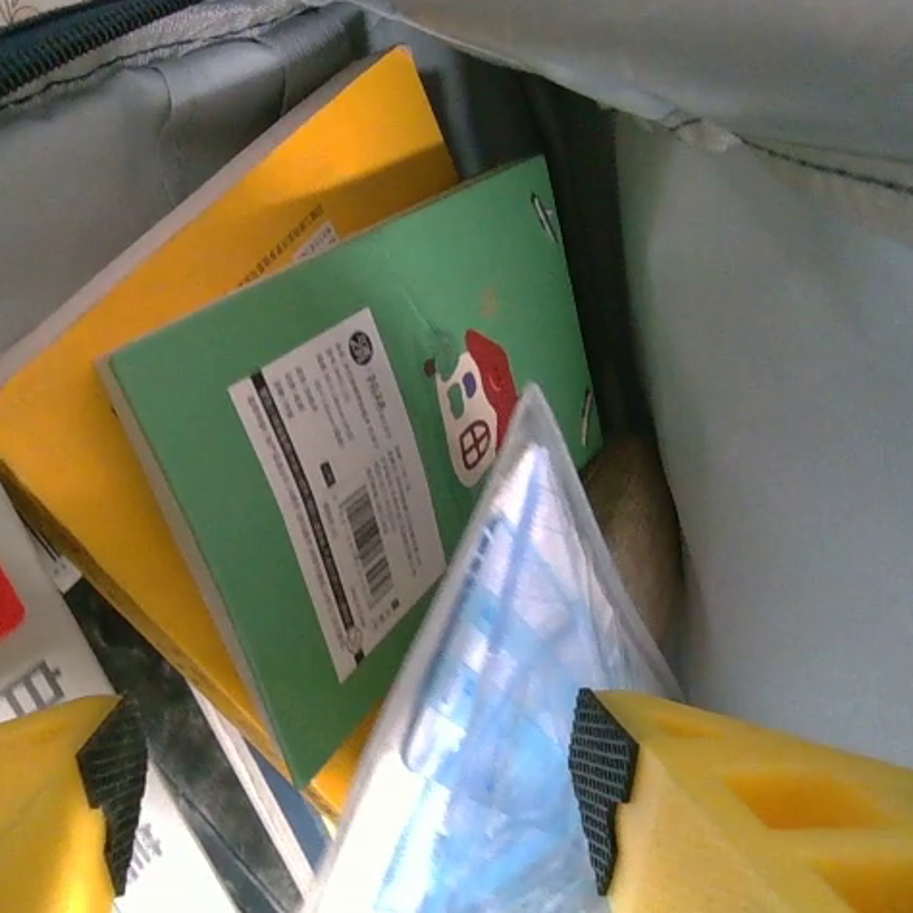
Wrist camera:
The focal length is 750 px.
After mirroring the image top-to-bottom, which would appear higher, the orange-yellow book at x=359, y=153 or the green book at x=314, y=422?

The green book

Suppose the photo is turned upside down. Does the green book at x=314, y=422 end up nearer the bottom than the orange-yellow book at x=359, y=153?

No

